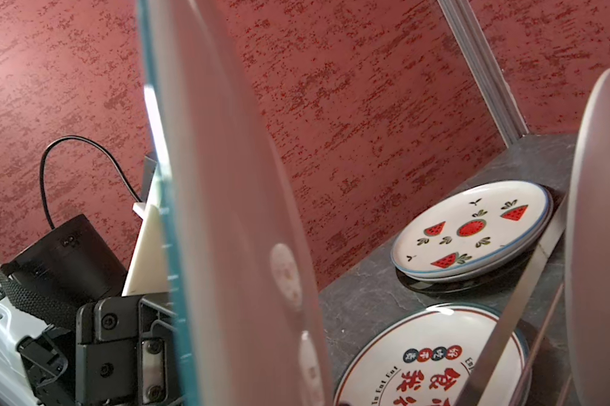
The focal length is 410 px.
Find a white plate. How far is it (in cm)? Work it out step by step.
Pixel: (478, 229)
Opposite edges: (391, 257), (551, 202)
Size in pixels = √((551 − 391)² + (257 − 202)²) = 169 px
True size ≈ 20.7 cm
Depth = focal length × true size / size in pixels = 410 × 20.7 / 169 = 50.2 cm
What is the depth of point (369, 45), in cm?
76.6
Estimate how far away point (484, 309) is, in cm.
42.0
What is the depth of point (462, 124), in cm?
82.4
